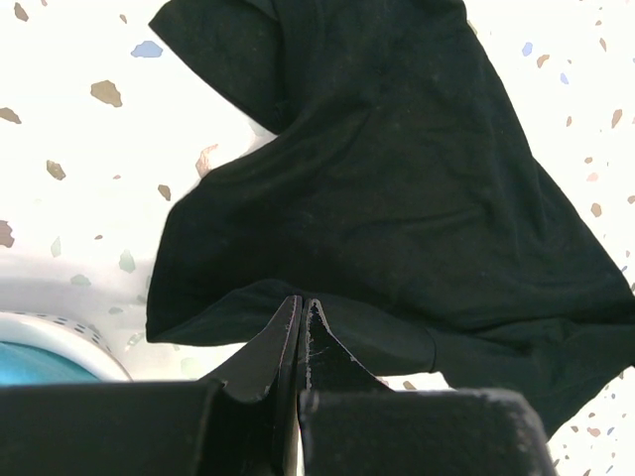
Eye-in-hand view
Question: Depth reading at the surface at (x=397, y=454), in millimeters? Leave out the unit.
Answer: 30

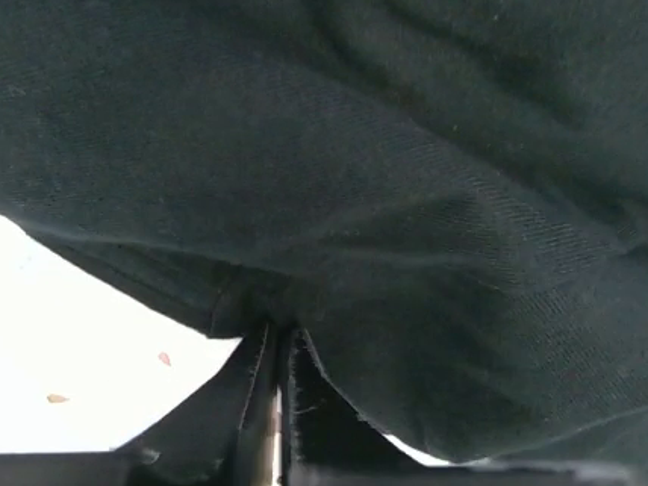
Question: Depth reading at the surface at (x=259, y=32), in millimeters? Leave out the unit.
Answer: 107

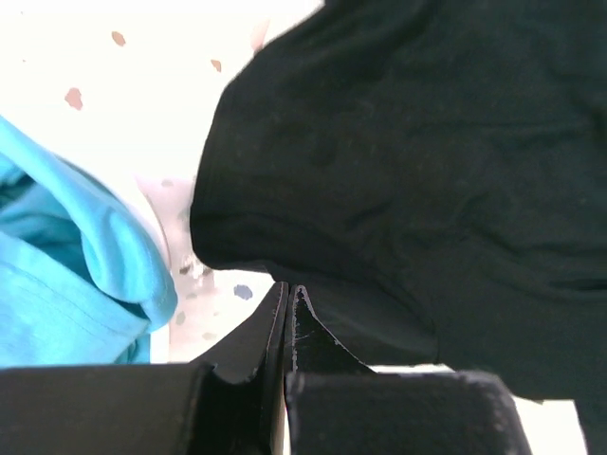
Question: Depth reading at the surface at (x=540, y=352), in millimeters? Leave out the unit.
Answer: 315

